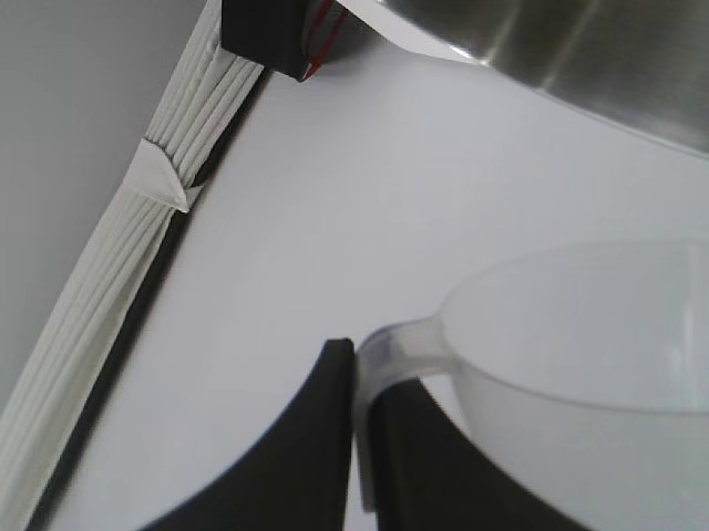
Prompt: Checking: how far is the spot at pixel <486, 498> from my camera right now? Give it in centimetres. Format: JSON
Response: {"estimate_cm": 6.7}

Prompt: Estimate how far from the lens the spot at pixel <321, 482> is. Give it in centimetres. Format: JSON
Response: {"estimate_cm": 7.1}

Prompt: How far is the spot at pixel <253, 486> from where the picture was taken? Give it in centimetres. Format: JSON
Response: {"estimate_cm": 6.9}

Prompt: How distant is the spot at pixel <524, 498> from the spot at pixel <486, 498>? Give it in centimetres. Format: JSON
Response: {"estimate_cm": 0.5}

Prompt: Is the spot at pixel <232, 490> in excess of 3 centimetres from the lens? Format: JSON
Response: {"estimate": true}

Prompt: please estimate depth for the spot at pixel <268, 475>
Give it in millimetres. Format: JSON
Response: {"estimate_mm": 72}

